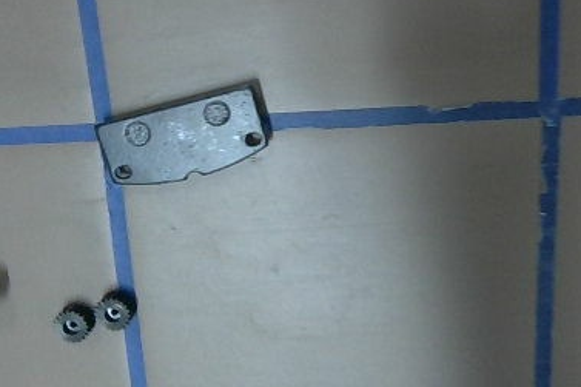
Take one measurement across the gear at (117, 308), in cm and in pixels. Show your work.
Actual span ≈ 2.2 cm
Edge pixels: (103, 323), (131, 295)
Span in the image = √((131 − 103)² + (323 − 295)²) = 40 px
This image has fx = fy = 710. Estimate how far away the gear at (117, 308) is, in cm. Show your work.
Depth = focal length × actual span / span in the image = 710 × 2.2 / 40 = 39.1 cm
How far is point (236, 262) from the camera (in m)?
0.411
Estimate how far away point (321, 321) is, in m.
0.417
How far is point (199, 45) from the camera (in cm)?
37.9
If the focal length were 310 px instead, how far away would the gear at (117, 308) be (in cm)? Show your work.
Depth = focal length × actual span / span in the image = 310 × 2.2 / 40 = 17.1 cm
